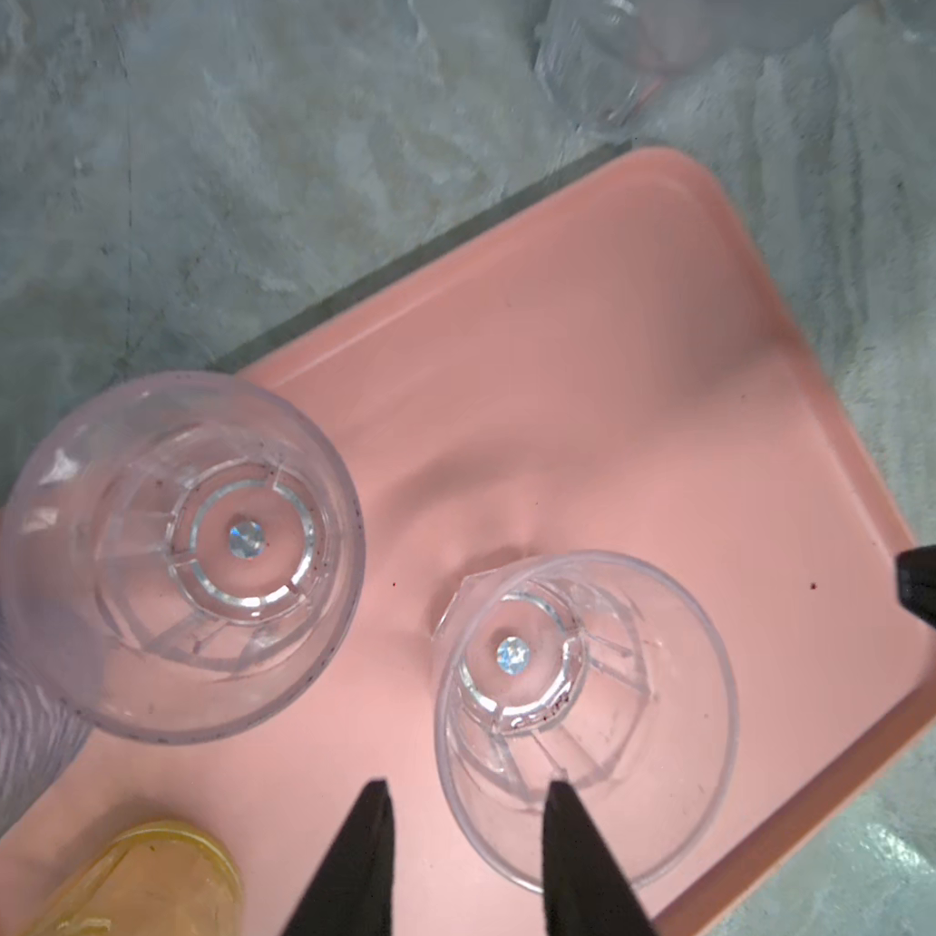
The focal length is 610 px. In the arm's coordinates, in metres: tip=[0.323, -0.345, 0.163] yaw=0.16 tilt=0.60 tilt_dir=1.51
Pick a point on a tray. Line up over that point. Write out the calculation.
Tray: pixel (645, 374)
Where the gripper would land: (405, 645)
Gap right in the picture ≈ 0.104 m
Gap up in the picture ≈ 0.105 m
Picture right, in the arm's axes = (cos(yaw), sin(yaw)) = (cos(0.16), sin(0.16)) = (0.987, 0.159)
Picture up, in the arm's axes = (-sin(yaw), cos(yaw)) = (-0.159, 0.987)
Move = gap right × picture right + gap up × picture up = 0.104 × (0.987, 0.159) + 0.105 × (-0.159, 0.987) = (0.086, 0.120) m
Target = tip + move = (0.323, -0.345) + (0.086, 0.120) = (0.409, -0.225) m
Length of the move = √(0.086² + 0.120²) = 0.148 m
Lined up already (within 0.02 m)? 0.148 ≥ 0.02, so no
